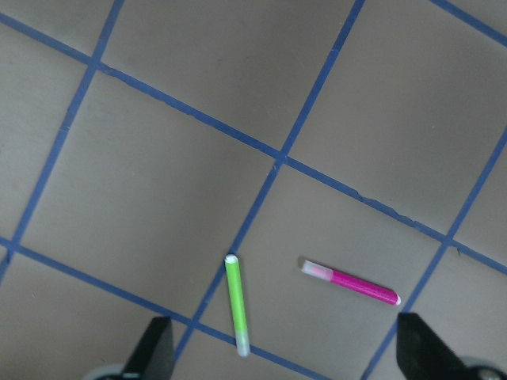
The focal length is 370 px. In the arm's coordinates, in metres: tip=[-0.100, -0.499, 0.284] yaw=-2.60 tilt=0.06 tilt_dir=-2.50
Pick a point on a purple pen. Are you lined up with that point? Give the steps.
Purple pen: pixel (388, 296)
Where the gripper would land: (252, 212)
Gap right in the picture ≈ 0.168 m
Gap up in the picture ≈ -0.111 m
Picture right, in the arm's axes = (cos(yaw), sin(yaw)) = (cos(-2.60), sin(-2.60)) = (-0.857, -0.516)
Picture up, in the arm's axes = (-sin(yaw), cos(yaw)) = (0.516, -0.857)
Move = gap right × picture right + gap up × picture up = 0.168 × (-0.857, -0.516) + (-0.111) × (0.516, -0.857) = (-0.201, 0.008) m
Target = tip + move = (-0.100, -0.499) + (-0.201, 0.008) = (-0.301, -0.491) m
Distance to move = √((-0.201)² + 0.008²) = 0.201 m
Lined up (within 0.02 m)? 0.201 ≥ 0.02, so no
